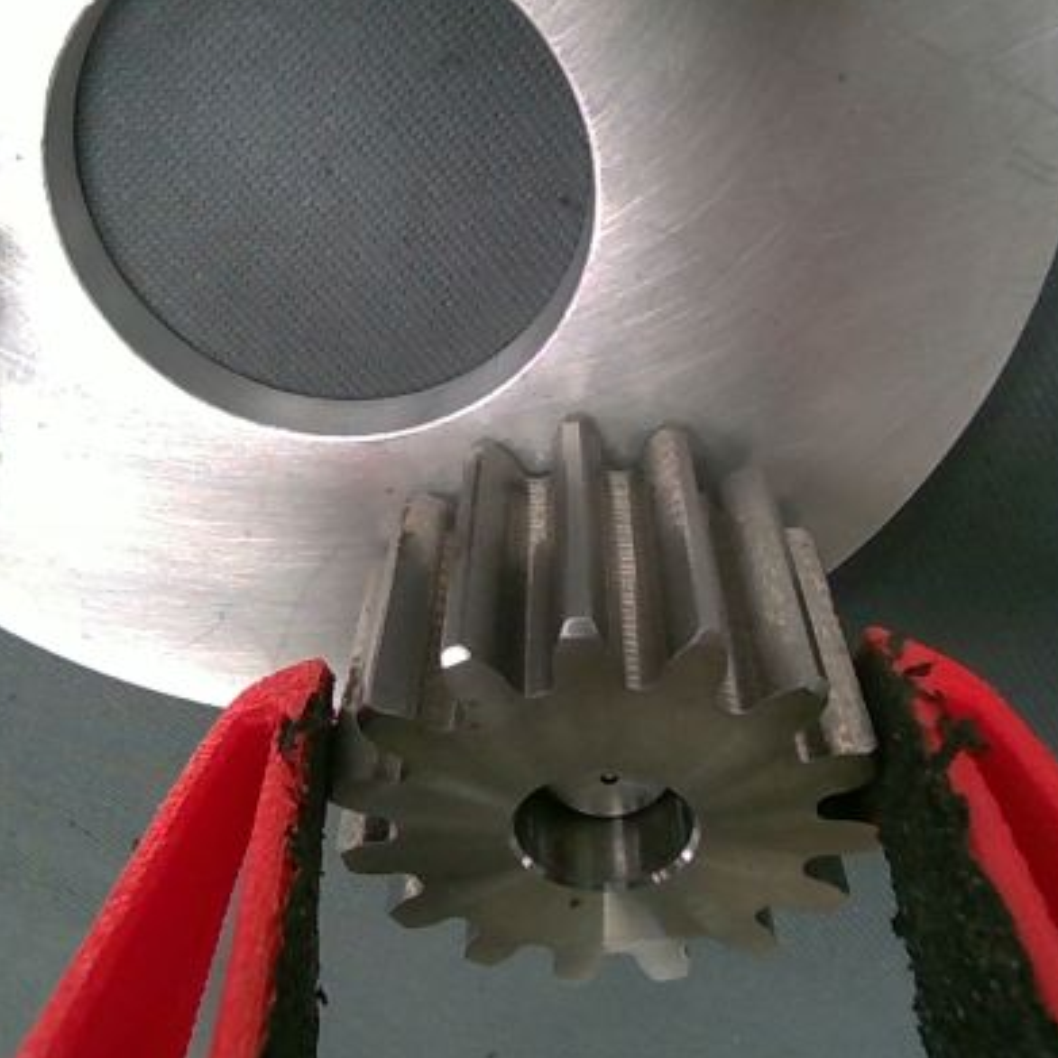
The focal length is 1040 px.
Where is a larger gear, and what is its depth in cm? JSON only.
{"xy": [602, 704], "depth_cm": 8.1}
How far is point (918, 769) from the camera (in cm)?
7.7
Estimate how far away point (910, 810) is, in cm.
7.8
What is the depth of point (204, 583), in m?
0.118
